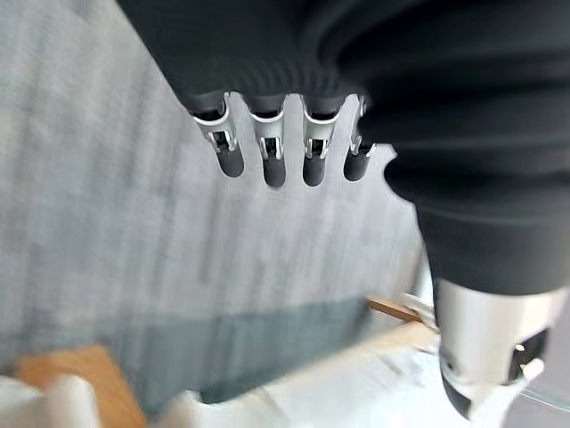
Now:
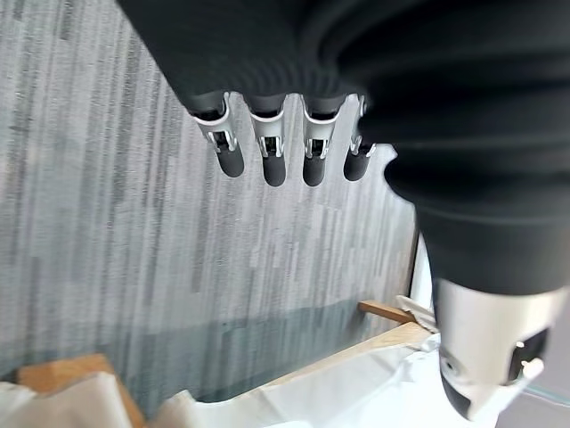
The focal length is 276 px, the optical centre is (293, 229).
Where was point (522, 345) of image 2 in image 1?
on the gripper
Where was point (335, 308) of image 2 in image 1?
[342, 304]
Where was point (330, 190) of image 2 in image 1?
[343, 184]
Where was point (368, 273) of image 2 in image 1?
[376, 270]
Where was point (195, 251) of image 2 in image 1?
[204, 243]
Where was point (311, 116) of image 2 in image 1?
on the gripper
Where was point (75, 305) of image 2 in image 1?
[80, 294]
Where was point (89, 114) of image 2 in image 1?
[99, 95]
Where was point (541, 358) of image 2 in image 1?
on the gripper
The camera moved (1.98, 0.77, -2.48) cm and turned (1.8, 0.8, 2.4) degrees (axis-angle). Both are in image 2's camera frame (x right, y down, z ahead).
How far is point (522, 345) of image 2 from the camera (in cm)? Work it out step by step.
In image 1: it moves with the camera, so can't triangulate
Depth by eye ≈ 6.5 cm
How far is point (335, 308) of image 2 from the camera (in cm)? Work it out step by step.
In image 1: (342, 304)
Lens distortion: small
Corrected for the turn = (342, 304) rotated by (-1.8, -0.8, -2.4) degrees = (342, 311)
Shift in x = 342 − 335 = 7 px, too small to triangulate
Depth by eye ≈ 113.5 cm
